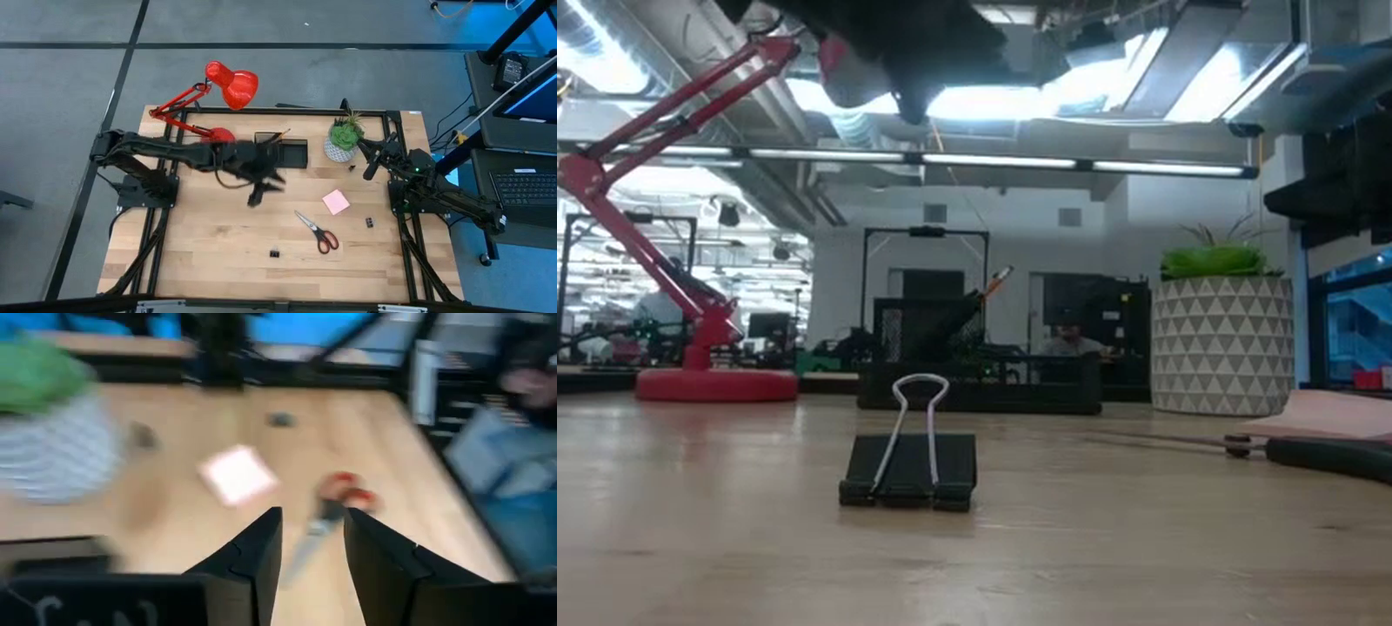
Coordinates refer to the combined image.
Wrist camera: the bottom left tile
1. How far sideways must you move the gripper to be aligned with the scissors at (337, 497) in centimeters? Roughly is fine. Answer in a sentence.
I need to move sideways to line up with the scissors at (337, 497), and the move is 7 centimeters right.
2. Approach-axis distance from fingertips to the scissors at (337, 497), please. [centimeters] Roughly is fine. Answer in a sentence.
The fingertips would draw level with the scissors at (337, 497) after a forward move of 26 centimeters.
